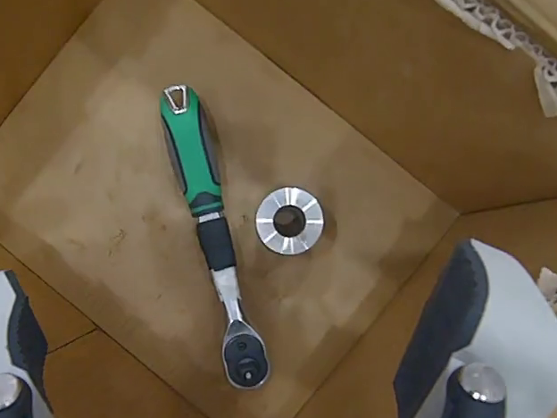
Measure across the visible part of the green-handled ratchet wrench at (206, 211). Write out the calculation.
True span ≈ 19.9 cm
Endpoints: (175, 85), (251, 387)
Apparent span = √((251 − 175)² + (387 − 85)²) = 311 px
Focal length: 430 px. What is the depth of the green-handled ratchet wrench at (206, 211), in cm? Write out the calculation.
Depth = focal length × true span / apparent span = 430 × 19.9 / 311 = 27.5 cm
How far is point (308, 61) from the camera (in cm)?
26.0
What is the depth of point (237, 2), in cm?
25.4
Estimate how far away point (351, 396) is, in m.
0.25
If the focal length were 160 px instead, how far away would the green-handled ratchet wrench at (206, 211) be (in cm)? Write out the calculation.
Depth = focal length × true span / apparent span = 160 × 19.9 / 311 = 10.2 cm
